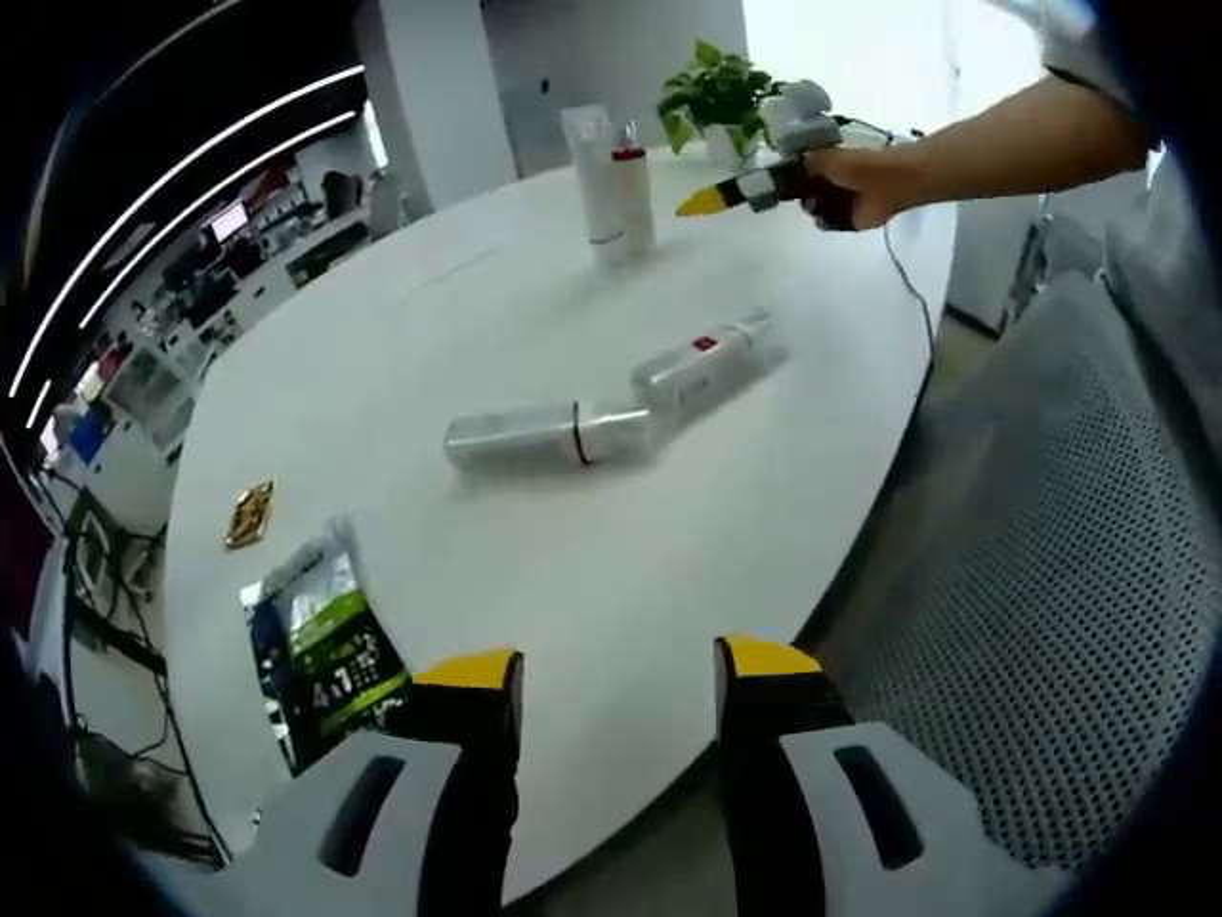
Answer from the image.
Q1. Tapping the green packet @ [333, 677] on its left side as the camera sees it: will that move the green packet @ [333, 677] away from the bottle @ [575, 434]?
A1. no

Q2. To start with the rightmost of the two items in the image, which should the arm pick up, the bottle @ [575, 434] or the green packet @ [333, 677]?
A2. the bottle

